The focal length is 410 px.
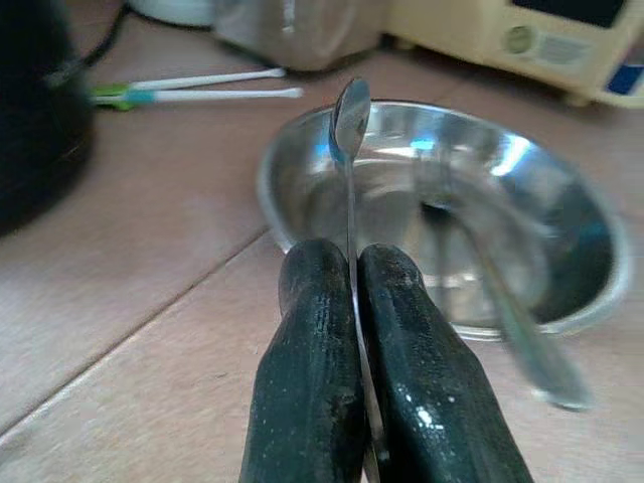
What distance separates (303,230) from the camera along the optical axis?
0.637 feet

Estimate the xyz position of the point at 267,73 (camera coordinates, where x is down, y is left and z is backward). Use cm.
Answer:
(-12.6, 4.3, -30.2)

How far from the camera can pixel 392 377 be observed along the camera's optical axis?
0.061 m

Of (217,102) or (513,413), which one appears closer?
(513,413)

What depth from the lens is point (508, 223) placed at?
20.6 cm

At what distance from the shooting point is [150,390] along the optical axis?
139 mm

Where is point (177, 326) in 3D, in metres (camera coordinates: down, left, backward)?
(0.033, 0.057, -0.158)

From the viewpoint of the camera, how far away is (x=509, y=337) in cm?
15.2

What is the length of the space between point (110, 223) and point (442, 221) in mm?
161

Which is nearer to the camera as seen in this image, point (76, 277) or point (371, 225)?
point (76, 277)

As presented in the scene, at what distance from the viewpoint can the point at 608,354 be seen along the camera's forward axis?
171mm

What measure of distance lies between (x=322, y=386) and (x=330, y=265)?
0.106ft

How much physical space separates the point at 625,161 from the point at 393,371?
0.318m

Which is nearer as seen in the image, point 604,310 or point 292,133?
point 604,310

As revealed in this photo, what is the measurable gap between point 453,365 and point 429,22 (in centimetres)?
33.6

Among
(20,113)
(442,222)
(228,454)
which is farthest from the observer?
(442,222)

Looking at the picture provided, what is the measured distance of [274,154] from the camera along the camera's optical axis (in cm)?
19.8

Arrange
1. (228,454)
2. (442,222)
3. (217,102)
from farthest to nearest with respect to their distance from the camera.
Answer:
1. (217,102)
2. (442,222)
3. (228,454)

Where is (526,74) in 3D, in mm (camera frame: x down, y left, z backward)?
(-129, -155, -309)

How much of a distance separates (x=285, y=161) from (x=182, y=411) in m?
0.123

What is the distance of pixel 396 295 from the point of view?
74mm

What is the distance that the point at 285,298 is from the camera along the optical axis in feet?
0.277

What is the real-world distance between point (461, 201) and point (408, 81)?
0.538 feet
